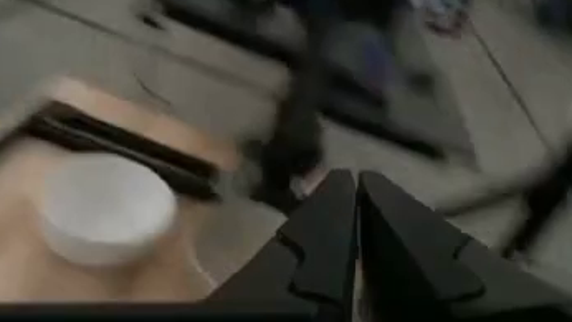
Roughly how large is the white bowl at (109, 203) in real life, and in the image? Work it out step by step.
Actual size ~ 15.8 cm
Edge pixels: (40, 209), (176, 209)
Size in pixels = 176 - 40 = 136 px
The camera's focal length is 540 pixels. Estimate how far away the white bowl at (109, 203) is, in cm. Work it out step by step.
Depth = focal length * actual size / size in pixels = 540 * 15.8 / 136 = 62.7 cm
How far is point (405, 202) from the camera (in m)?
0.087
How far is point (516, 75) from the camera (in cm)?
381.6
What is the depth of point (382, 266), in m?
0.081
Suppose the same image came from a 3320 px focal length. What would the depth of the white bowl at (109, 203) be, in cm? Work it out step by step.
Depth = focal length * actual size / size in pixels = 3320 * 15.8 / 136 = 385.7 cm
